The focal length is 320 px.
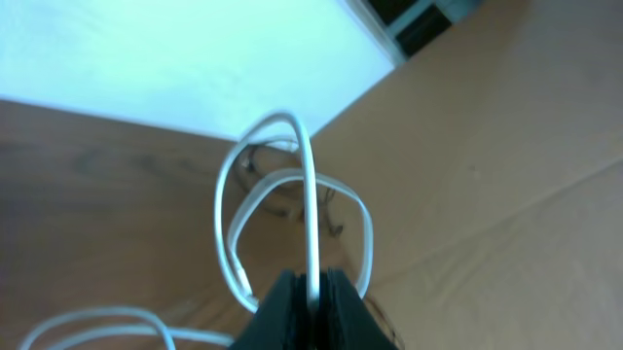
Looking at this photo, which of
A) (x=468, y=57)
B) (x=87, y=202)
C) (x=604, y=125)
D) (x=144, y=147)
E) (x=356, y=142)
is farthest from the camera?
(x=356, y=142)

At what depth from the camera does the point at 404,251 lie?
2.451ft

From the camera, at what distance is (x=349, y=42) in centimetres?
59.8

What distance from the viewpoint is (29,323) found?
0.922 ft

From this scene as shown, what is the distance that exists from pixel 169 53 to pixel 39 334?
35.0cm

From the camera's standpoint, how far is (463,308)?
67.7cm

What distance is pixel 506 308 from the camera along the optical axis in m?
0.636

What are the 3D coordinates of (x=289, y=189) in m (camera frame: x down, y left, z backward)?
(0.034, 0.059, -0.767)

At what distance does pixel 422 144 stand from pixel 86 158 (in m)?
0.642

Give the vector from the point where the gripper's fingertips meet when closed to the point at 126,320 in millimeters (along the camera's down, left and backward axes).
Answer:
(124, 203, -245)

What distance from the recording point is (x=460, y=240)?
68.5 centimetres

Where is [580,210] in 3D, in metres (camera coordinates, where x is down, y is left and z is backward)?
(0.066, -0.496, -0.582)

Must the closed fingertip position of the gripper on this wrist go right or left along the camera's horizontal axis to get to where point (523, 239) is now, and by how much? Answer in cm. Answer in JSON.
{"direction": "right", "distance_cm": 41.9}

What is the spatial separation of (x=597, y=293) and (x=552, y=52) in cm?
45.8

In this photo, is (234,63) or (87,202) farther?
(234,63)

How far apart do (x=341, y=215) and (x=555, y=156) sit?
48.0 cm

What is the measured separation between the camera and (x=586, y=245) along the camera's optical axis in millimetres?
576

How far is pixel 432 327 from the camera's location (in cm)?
70.9

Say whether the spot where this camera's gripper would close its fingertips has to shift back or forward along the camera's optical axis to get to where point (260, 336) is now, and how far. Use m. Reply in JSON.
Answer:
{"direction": "back", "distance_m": 0.037}

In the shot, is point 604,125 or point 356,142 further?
point 356,142

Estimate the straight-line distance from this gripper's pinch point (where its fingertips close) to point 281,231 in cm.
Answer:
56.3

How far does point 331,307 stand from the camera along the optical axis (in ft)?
0.249

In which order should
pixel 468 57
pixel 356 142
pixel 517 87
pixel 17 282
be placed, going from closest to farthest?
pixel 17 282
pixel 517 87
pixel 468 57
pixel 356 142

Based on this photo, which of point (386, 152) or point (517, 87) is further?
point (386, 152)

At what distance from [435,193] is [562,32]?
0.394 m

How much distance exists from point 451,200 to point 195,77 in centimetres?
57.1

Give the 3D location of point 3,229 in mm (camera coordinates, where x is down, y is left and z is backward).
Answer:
(53, 301, -303)
